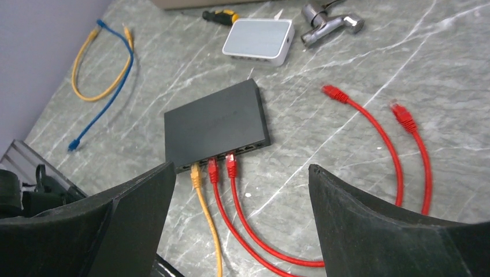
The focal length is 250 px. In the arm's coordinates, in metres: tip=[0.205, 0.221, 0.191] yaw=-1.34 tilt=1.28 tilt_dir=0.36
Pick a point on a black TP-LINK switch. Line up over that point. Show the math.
Black TP-LINK switch: at (216, 126)
Where the gripper would land: (305, 204)
Error right in the image ≈ -0.112 m
Error up in the image ≈ 0.110 m
Image right, in the arm's axes = (cos(yaw), sin(yaw)) = (cos(-1.34), sin(-1.34)) = (0.229, -0.973)
Image up, in the arm's axes = (-sin(yaw), cos(yaw)) = (0.973, 0.229)
Move = error right × image right + error up × image up = -0.112 × (0.229, -0.973) + 0.110 × (0.973, 0.229) = (0.081, 0.134) m
New position = tip + move = (0.205, 0.221) + (0.081, 0.134) = (0.286, 0.355) m
Length of the move = √(0.081² + 0.134²) = 0.157 m
Lined up before the move (within 0.02 m)? 0.157 ≥ 0.02, so no
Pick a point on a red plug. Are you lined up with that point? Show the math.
Red plug: at (230, 157)
Where the gripper would land: (305, 204)
Error right in the image ≈ -0.094 m
Error up in the image ≈ 0.065 m
Image right, in the arm's axes = (cos(yaw), sin(yaw)) = (cos(-1.34), sin(-1.34)) = (0.229, -0.973)
Image up, in the arm's axes = (-sin(yaw), cos(yaw)) = (0.973, 0.229)
Move = error right × image right + error up × image up = -0.094 × (0.229, -0.973) + 0.065 × (0.973, 0.229) = (0.042, 0.106) m
New position = tip + move = (0.205, 0.221) + (0.042, 0.106) = (0.247, 0.327) m
Length of the move = √(0.042² + 0.106²) = 0.114 m
Lined up (within 0.02 m)? 0.114 ≥ 0.02, so no
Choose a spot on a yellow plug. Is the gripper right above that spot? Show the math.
Yellow plug: at (195, 168)
Where the gripper would land: (305, 204)
Error right in the image ≈ -0.150 m
Error up in the image ≈ 0.055 m
Image right, in the arm's axes = (cos(yaw), sin(yaw)) = (cos(-1.34), sin(-1.34)) = (0.229, -0.973)
Image up, in the arm's axes = (-sin(yaw), cos(yaw)) = (0.973, 0.229)
Move = error right × image right + error up × image up = -0.150 × (0.229, -0.973) + 0.055 × (0.973, 0.229) = (0.019, 0.159) m
New position = tip + move = (0.205, 0.221) + (0.019, 0.159) = (0.224, 0.380) m
Length of the move = √(0.019² + 0.159²) = 0.160 m
Lined up (within 0.02 m)? 0.160 ≥ 0.02, so no
